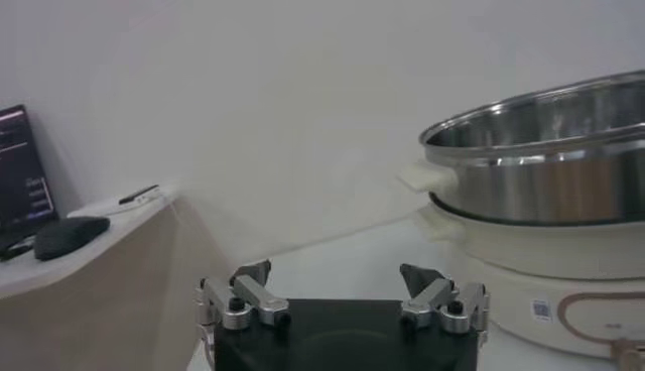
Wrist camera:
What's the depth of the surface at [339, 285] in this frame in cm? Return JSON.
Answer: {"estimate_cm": 56.2}
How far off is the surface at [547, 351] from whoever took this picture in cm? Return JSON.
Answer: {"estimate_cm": 34.0}
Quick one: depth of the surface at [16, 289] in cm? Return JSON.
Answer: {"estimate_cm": 39.0}
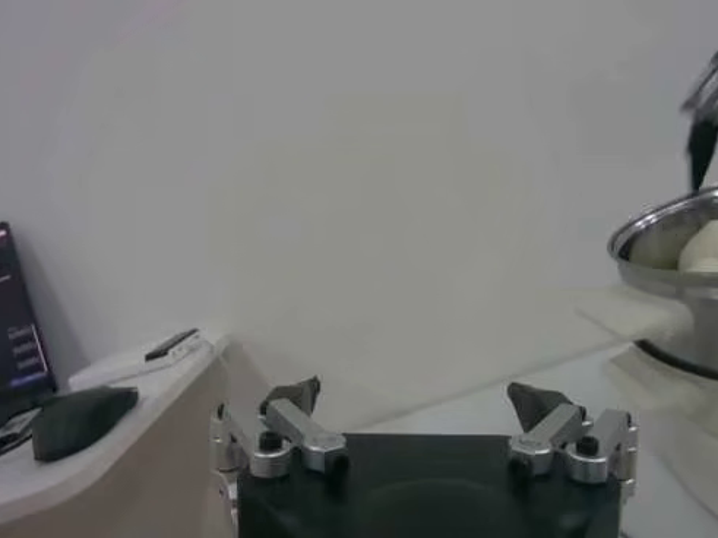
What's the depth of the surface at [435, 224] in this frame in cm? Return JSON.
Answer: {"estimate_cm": 65.6}
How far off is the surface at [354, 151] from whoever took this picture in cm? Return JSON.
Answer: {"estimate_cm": 64.8}
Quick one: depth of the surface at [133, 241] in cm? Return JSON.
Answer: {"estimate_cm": 70.0}
